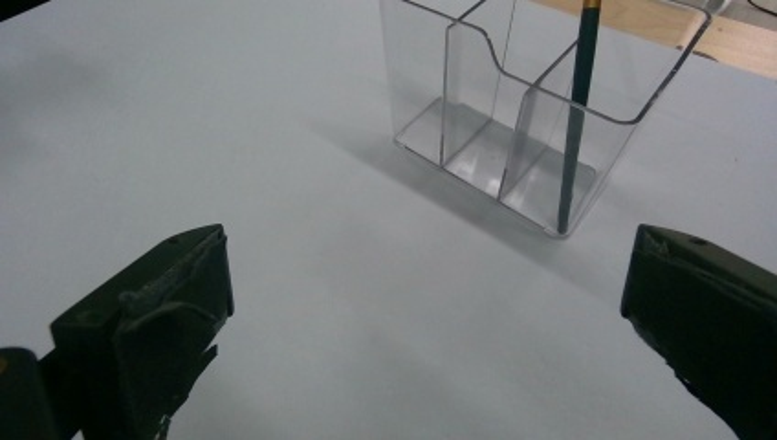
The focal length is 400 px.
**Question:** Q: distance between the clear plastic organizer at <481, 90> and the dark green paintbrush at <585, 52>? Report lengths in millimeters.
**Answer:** 50 millimetres

